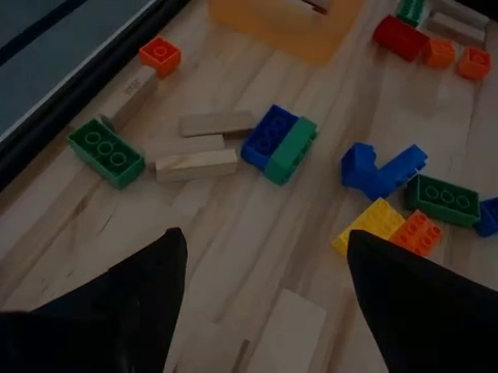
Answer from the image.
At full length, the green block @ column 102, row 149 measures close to 6.8 centimetres.
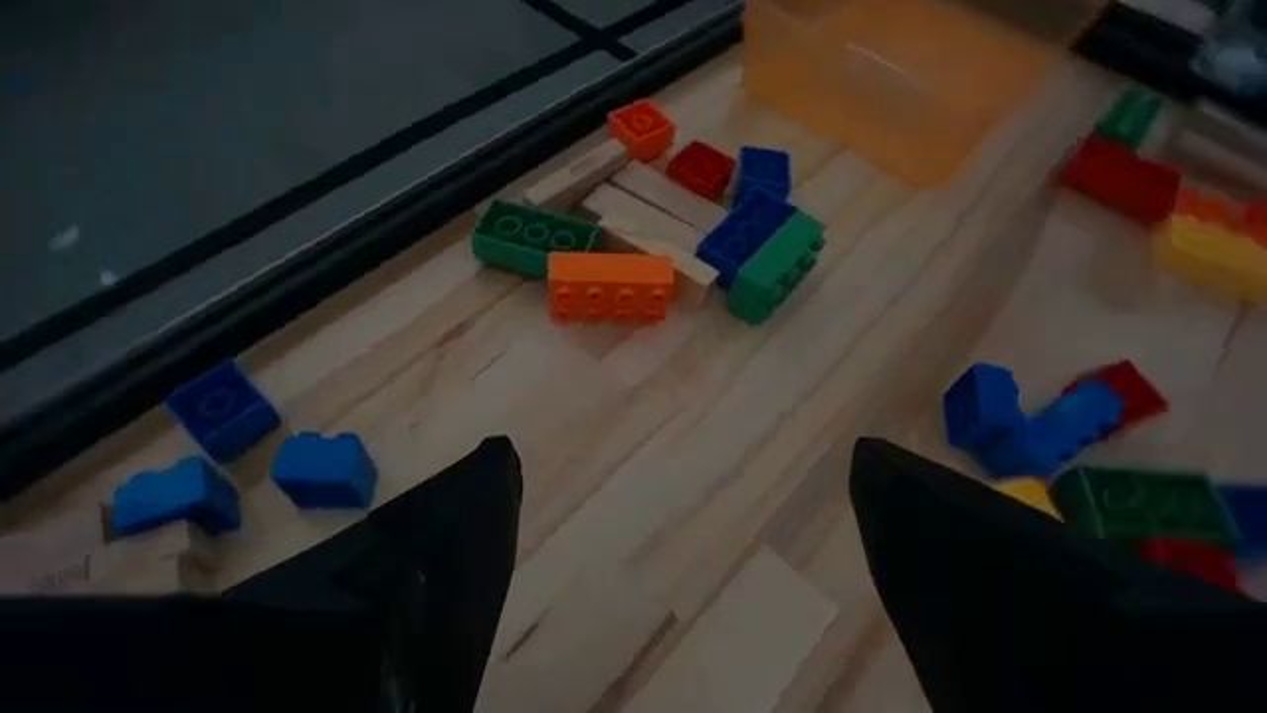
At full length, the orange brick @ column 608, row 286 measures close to 6.4 centimetres.
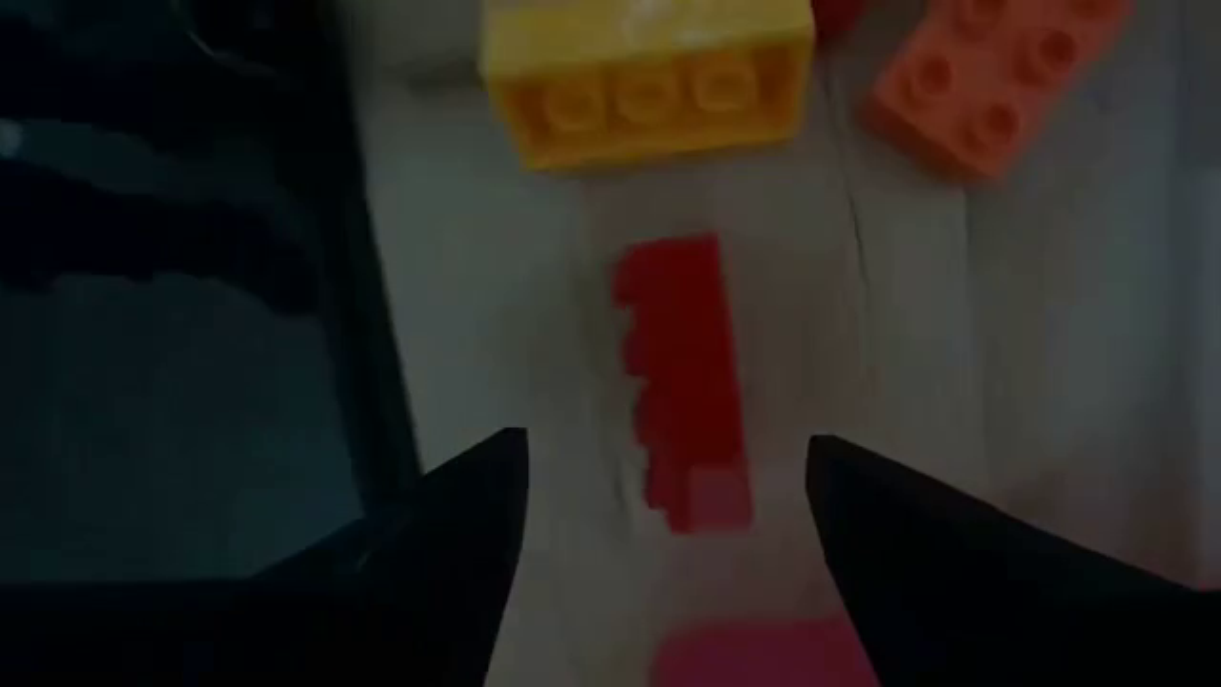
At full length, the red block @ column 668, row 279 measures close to 6.3 centimetres.
